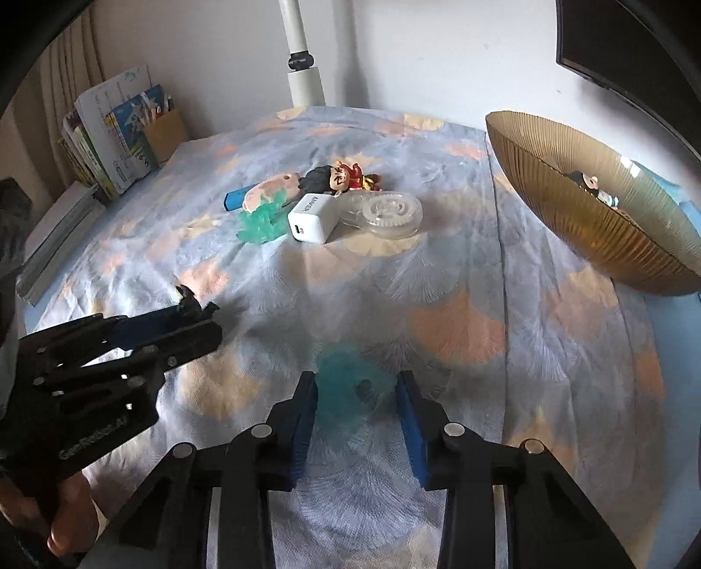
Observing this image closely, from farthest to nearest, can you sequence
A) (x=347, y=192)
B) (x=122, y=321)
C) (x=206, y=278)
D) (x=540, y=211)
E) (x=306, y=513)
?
1. (x=347, y=192)
2. (x=206, y=278)
3. (x=540, y=211)
4. (x=122, y=321)
5. (x=306, y=513)

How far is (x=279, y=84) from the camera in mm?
343

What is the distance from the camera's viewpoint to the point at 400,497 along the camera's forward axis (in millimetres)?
93

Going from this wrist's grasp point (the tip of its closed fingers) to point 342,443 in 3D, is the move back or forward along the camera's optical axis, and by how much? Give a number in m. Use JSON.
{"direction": "back", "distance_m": 0.019}

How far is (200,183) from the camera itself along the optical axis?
1.001 ft

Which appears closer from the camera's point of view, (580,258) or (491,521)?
(491,521)

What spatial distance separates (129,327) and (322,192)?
179 mm

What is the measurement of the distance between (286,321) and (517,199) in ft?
0.755

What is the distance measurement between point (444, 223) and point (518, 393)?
0.435 feet

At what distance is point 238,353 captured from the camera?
14.4 centimetres

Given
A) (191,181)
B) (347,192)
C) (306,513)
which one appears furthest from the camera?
(191,181)

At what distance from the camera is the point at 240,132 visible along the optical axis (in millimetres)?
353

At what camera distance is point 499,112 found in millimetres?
187

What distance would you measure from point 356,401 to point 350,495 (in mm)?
45

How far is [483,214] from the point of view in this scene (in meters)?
0.194

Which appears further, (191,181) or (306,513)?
(191,181)

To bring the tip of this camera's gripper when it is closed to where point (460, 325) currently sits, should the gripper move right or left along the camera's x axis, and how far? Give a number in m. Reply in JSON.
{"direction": "right", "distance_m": 0.057}

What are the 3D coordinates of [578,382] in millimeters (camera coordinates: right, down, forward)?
(126, 41, 107)

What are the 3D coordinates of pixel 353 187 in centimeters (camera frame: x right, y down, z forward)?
(0.1, -10.6, 21.6)

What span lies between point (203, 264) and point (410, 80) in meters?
0.387

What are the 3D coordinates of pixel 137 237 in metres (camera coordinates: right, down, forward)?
(-0.272, -0.091, 0.252)

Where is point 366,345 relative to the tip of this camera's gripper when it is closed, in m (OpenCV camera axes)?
(0.006, -0.018, 0.009)

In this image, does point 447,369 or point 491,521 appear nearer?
point 491,521

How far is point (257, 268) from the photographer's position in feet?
0.601

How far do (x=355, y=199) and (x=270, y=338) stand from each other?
125 mm

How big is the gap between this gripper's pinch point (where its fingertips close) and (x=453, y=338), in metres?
0.056

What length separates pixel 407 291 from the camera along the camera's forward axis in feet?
0.512
